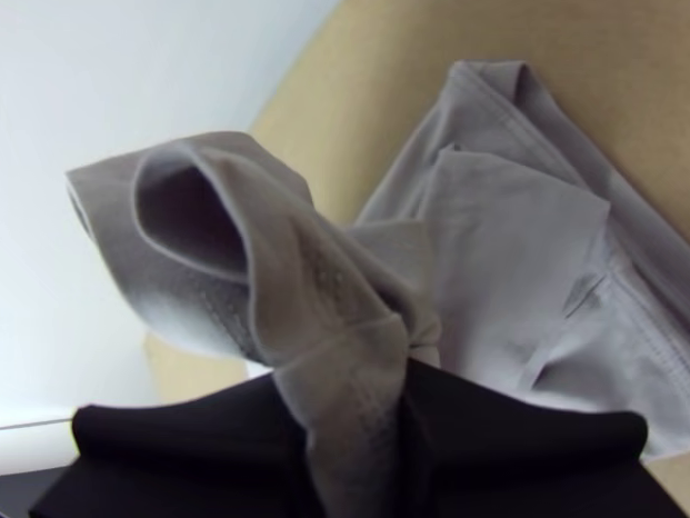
- How far does the t-shirt at 516,264 lie from the point of view of this shot, in cm? Reply in plain English.
- The depth of the t-shirt at 516,264 is 15.8cm.
- Next: the point at 636,357 or the point at 162,0, which is closer to the camera? Reply in plain English.
- Depth-wise, of the point at 636,357 and the point at 162,0, the nearer is the point at 636,357.
- From where the camera stands, is the point at 609,11 or the point at 355,482 closer? Reply in plain English.
- When the point at 609,11 and the point at 355,482 are compared by distance to the camera, the closer is the point at 355,482.
- closest to cam between the point at 498,176 and the point at 146,315? Reply in plain English.
- Between the point at 498,176 and the point at 146,315, the one that comes first in depth is the point at 146,315.
- How far from the t-shirt at 516,264 is the point at 636,357, in cm? Reply in plain English.
- The segment joining the point at 636,357 and the t-shirt at 516,264 has a length of 7.0cm.
